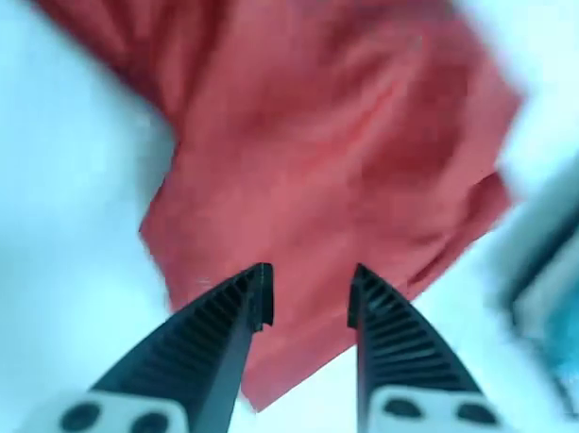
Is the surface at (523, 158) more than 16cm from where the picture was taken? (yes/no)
Yes.

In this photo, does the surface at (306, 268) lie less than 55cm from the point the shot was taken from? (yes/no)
Yes.

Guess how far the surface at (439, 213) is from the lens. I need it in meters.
0.229m or so.

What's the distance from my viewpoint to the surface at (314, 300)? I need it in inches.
Its depth is about 8.9in.

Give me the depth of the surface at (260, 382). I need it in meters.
It's 0.220m away.

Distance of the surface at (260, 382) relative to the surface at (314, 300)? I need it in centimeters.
5.0cm or so.

